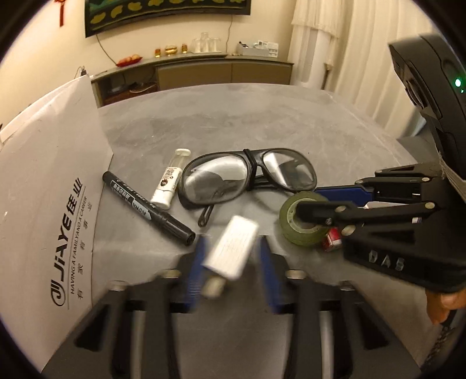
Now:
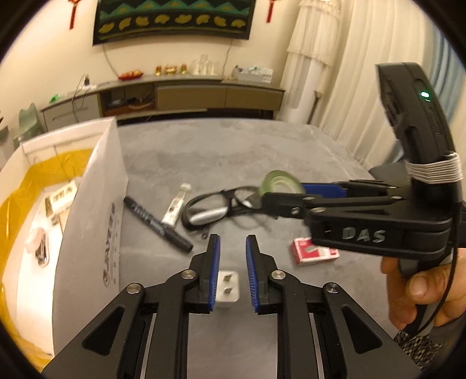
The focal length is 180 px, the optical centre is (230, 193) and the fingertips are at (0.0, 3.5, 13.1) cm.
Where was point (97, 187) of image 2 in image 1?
[42, 151]
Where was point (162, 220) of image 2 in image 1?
[151, 198]
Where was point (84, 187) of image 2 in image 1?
[14, 147]
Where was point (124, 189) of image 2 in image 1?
[105, 165]
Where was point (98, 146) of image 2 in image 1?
[53, 101]
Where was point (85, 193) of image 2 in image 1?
[15, 156]
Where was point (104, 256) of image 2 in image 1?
[55, 257]
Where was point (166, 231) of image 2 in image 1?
[154, 214]
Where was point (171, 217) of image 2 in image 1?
[164, 193]
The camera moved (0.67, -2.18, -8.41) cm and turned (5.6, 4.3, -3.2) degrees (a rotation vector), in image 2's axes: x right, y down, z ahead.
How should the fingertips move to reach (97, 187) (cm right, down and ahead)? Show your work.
In image 1: (42, 151)
Lens distortion: too large to triangulate
Depth ≈ 14.3 cm
Right of the camera ≈ -13.2 cm
Down from the camera ≈ -0.6 cm
Offset = (right, down, depth) - fingertips = (-13.2, -0.6, 14.3) - (0.0, 3.5, 13.1) = (-13.2, -4.1, 1.2) cm
Would the fingertips close on that exact spot? no
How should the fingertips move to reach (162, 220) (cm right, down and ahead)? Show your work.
In image 1: (151, 198)
Lens distortion: small
Without the rotation = (151, 198) rotated by (-5.6, -4.3, 3.2) degrees = (133, 211)
Parallax in x = 133 - 162 = -29 px
Pixels from centre = 133 - 230 = -97 px
Depth = (focal length × move right - pixels from centre × move ahead) / parallax = (180 × 0.67 - (-97) × (-8.41)) / (-29) = (120.6 - 815.77) / (-29) = -695.17 / (-29) = 24.0 cm
Right of the camera ≈ -9.7 cm
Down from the camera ≈ 3.8 cm
Offset = (right, down, depth) - fingertips = (-9.7, 3.8, 24.0) - (0.0, 3.5, 13.1) = (-9.7, 0.3, 10.9) cm
Would the fingertips close on that exact spot? no
